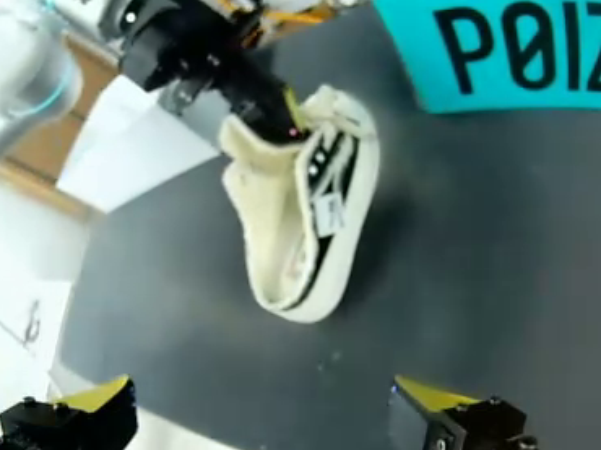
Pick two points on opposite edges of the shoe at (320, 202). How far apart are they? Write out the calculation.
Real size ≈ 13.4 cm
Edges: (241, 224), (376, 188)
Size in pixels = √((376 - 241)² + (224 - 188)²) = 140 px
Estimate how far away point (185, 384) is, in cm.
39.5
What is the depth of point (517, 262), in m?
0.224
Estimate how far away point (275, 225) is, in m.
0.312
